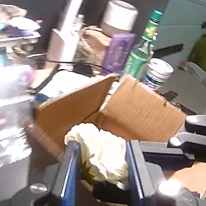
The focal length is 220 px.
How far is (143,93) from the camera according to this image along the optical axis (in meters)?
0.33

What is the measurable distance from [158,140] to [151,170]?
22.5 cm

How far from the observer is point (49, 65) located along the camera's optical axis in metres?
0.51

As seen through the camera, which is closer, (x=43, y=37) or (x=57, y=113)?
(x=57, y=113)

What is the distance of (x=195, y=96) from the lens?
1110 millimetres

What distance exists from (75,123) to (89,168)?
0.19 meters

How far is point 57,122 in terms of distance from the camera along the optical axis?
262 mm

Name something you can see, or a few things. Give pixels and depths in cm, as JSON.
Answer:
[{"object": "open cardboard box", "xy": [140, 105], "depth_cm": 32.7}, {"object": "white flower", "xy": [101, 154], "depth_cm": 12.8}]

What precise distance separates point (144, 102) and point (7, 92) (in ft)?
0.76

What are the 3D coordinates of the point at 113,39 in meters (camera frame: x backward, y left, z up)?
(-0.570, -0.027, 0.170)

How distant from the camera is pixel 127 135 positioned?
1.098 feet

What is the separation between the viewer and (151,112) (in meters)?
0.32

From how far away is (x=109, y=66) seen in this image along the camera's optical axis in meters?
0.63

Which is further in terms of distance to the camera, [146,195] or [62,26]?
[62,26]

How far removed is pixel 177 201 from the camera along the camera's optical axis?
0.07 meters

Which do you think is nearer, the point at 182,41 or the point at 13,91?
the point at 13,91

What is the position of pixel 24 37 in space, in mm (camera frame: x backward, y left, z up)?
(-359, 139, 115)

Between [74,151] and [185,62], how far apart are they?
1.39 meters
